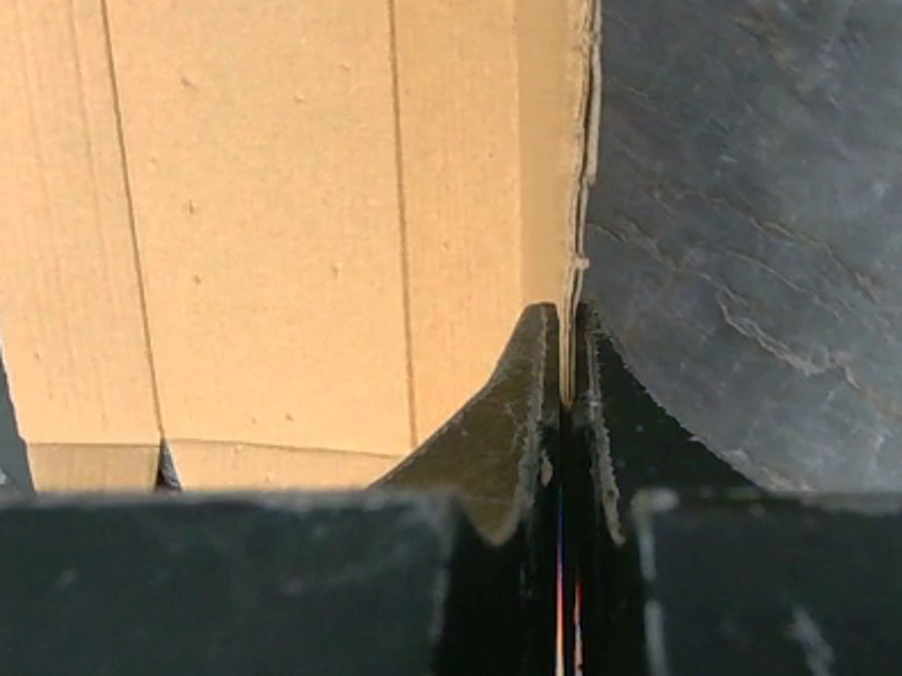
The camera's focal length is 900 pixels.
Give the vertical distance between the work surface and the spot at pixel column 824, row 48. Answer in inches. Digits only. 0.0
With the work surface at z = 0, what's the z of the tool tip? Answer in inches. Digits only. 4.6
